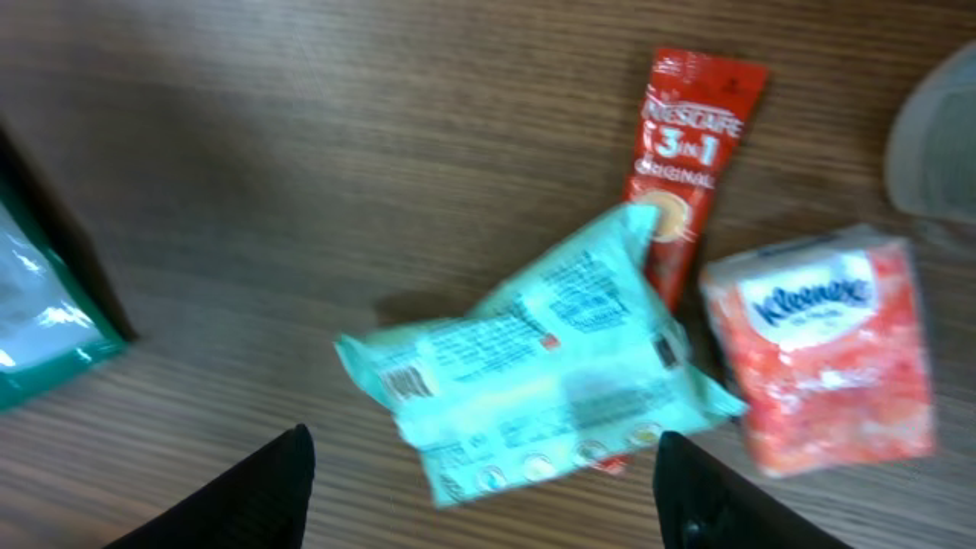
If the packet seen at 58,337 slides left in the image, does the sideways gap between it and the package seen at 815,311 get smaller? no
Sweeping your eyes across the image from right to left, which do you reach first, the packet seen at 58,337 or the package seen at 815,311? the package
If someone denied that the packet seen at 58,337 is nearer the camera than the package seen at 815,311, would they be wrong or right? right
Would the packet seen at 58,337 take up less of the picture if it were relocated to the package seen at 815,311's position? no
